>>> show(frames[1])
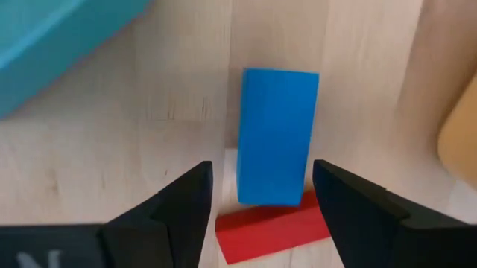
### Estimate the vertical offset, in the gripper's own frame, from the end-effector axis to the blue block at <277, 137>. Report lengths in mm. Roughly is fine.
Up by 18 mm.

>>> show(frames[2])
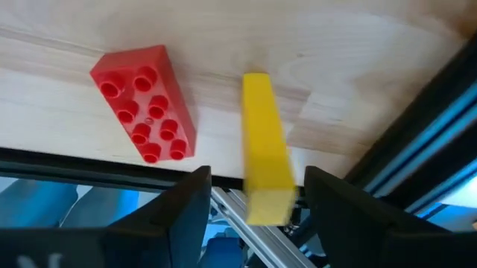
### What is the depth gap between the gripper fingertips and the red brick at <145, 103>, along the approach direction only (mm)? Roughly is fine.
Approximately 21 mm.

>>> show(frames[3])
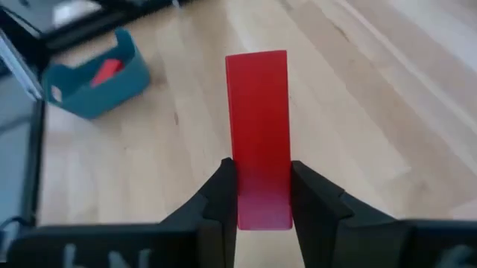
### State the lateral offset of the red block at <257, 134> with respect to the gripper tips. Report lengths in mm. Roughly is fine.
Left by 2 mm.

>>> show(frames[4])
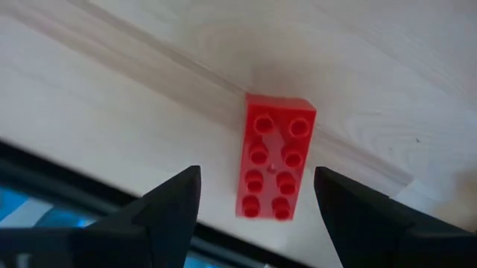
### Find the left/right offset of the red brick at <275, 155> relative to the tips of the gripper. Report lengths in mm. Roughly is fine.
Right by 8 mm.

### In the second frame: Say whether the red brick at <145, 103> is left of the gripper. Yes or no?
Yes.

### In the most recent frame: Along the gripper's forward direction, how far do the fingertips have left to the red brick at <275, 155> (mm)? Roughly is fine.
Approximately 11 mm.

